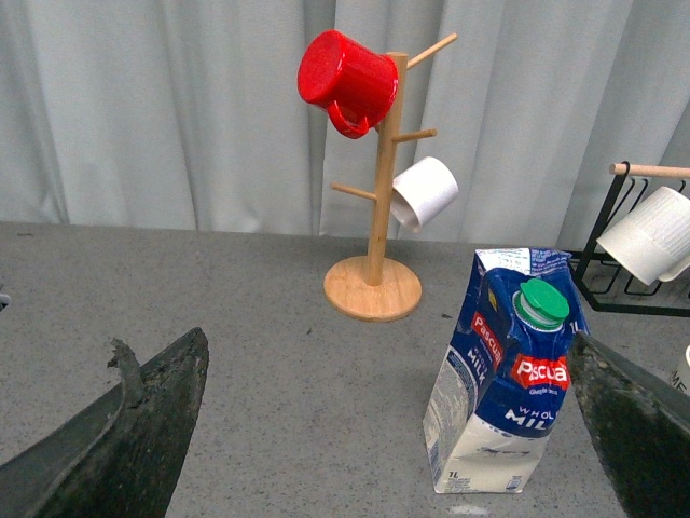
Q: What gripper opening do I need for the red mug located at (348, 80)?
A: That'd be about 9.2 centimetres.
